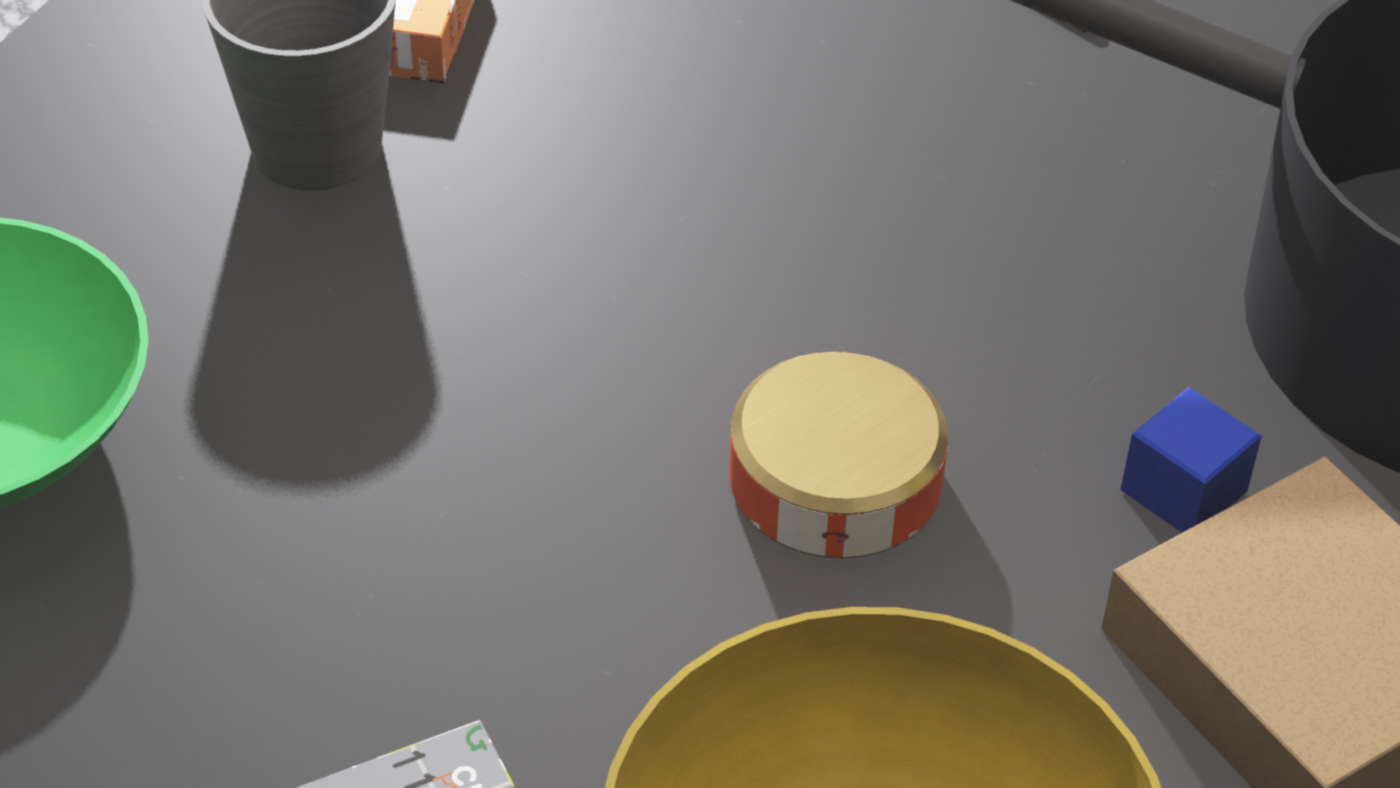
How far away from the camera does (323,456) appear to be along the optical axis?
1086 mm

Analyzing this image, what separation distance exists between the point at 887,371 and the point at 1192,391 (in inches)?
4.75

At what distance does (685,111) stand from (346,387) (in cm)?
22.3

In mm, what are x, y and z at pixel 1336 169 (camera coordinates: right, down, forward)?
(281, -99, 1194)

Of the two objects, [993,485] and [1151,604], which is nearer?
[1151,604]

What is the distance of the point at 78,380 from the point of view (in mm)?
1099

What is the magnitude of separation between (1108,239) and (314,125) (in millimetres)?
347

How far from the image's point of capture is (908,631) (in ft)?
3.129

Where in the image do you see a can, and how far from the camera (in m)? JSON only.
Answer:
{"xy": [837, 454], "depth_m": 1.045}

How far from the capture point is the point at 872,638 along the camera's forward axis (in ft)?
3.139

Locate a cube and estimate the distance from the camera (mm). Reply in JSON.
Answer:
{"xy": [1190, 461], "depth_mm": 1045}

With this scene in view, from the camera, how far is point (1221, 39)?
108.8cm

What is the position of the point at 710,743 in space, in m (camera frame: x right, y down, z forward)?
(0.004, 0.123, 0.949)

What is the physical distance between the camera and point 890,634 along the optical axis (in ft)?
3.135

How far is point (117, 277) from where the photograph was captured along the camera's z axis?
3.577ft

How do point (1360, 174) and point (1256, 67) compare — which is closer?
point (1256, 67)

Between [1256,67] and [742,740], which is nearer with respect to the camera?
[742,740]

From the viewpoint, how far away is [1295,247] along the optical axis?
1074 mm

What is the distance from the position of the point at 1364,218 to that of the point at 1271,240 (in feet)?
0.255
